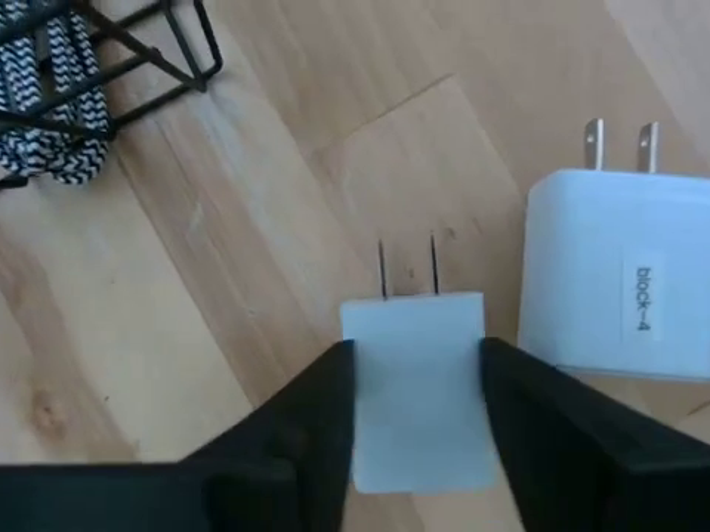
- From the camera's point of view, is the white plug block located at (417, 387) more than 0.04 m away?
- yes
- depth from camera for point (388, 497)
A rough figure will do.
- about 0.13 m
- Taking depth into account, what's the distance between point (426, 197) and the white plug block located at (417, 387)? A rough figure will do.
- about 0.05 m
- What's the depth of point (275, 350) in this frame? A rough figure will do.
- about 0.13 m
- i need the depth for point (568, 287)
A rough figure will do.
- about 0.10 m
- distance camera point (159, 402)
A rough figure will do.
- about 0.13 m
- Distance of point (426, 197) from camera < 0.3 m?
- yes
- I need to know: is point (633, 74) over 0.23 m from the camera?
- no
